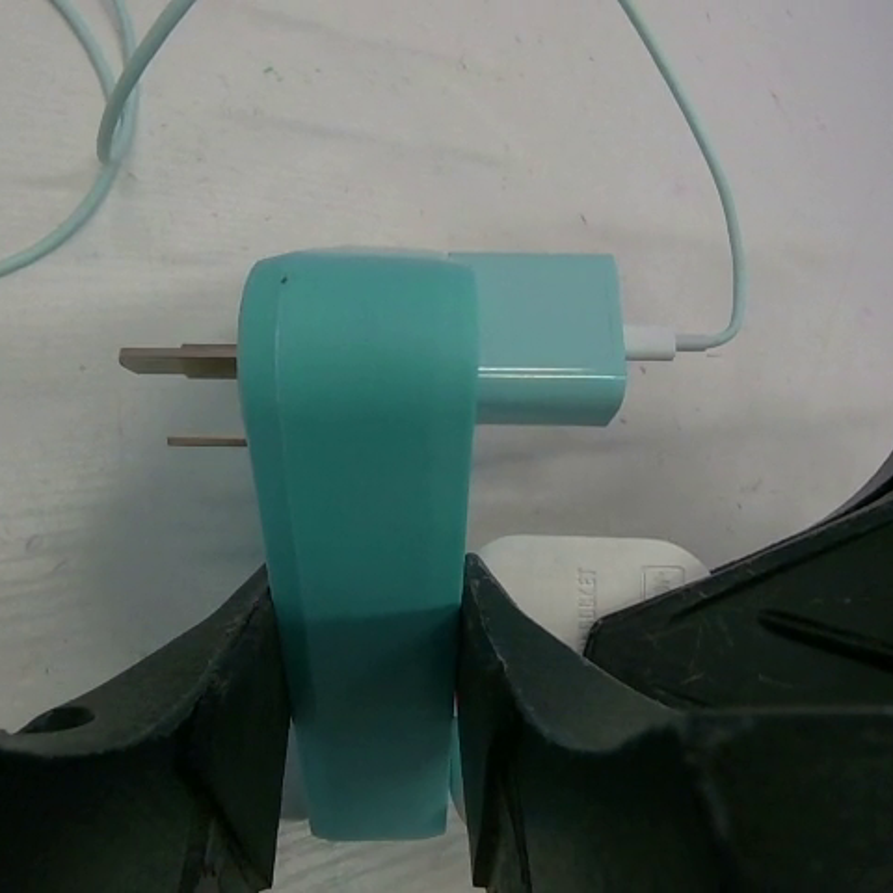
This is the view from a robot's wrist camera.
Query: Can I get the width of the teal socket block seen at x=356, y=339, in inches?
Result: 1.2 in
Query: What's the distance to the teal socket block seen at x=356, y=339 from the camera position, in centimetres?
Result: 9.4 cm
